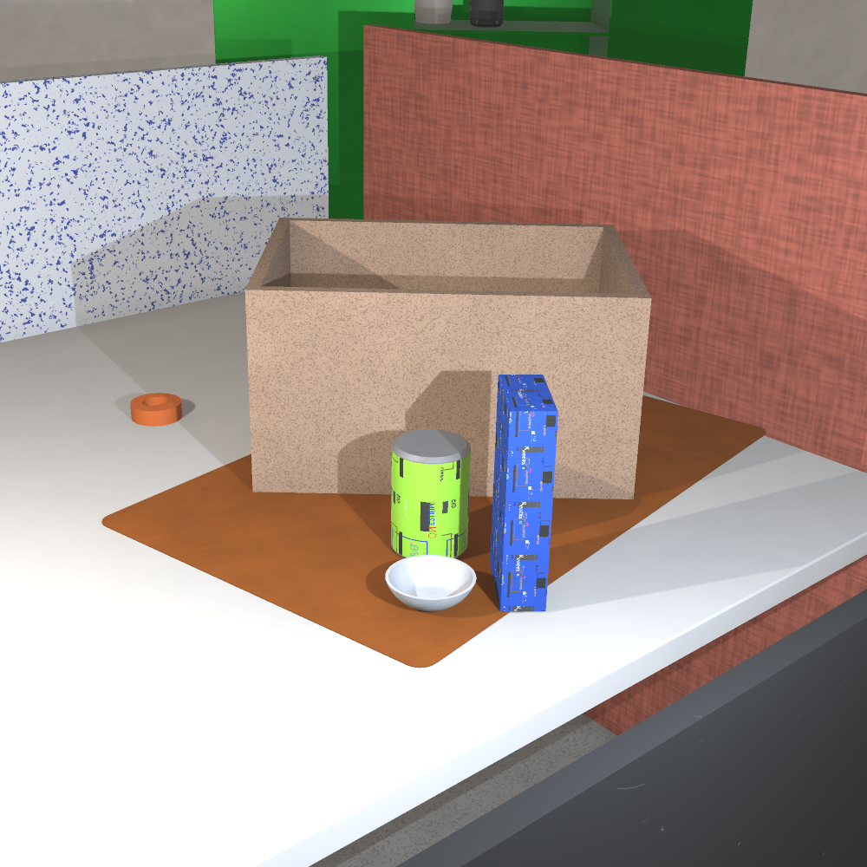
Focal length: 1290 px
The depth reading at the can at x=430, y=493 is 1.18 m.
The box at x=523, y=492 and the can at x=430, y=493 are 0.12 m apart.
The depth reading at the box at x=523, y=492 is 1.09 m.
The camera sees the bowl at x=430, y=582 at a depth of 1.17 m.
